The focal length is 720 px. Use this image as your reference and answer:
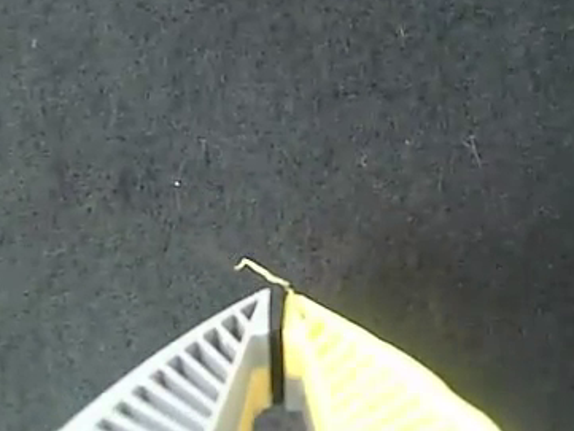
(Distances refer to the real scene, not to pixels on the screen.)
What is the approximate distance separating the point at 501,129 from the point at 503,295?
1.44 inches

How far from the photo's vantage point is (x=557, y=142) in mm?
156

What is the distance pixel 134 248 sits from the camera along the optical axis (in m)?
0.172

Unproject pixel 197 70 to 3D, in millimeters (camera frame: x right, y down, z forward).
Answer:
(-22, -35, 175)

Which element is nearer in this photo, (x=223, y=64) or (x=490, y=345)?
(x=490, y=345)

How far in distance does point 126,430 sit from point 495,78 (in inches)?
4.41

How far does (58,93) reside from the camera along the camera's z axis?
18.2cm

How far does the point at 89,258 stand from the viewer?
0.569ft

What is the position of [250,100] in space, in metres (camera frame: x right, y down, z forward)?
(-0.009, -0.027, 0.172)

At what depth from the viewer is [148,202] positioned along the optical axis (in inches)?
6.80

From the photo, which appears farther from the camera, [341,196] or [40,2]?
[40,2]

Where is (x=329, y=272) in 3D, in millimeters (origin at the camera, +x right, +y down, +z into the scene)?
(10, 13, 161)

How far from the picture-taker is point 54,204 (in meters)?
0.177

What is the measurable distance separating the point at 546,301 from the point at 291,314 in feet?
0.202

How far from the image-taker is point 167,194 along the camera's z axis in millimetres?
172

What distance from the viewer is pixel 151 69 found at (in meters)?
0.178

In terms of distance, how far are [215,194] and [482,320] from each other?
0.066 metres

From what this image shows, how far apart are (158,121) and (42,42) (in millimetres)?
39

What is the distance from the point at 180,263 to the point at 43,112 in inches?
2.08

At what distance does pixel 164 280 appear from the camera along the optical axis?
6.65 inches
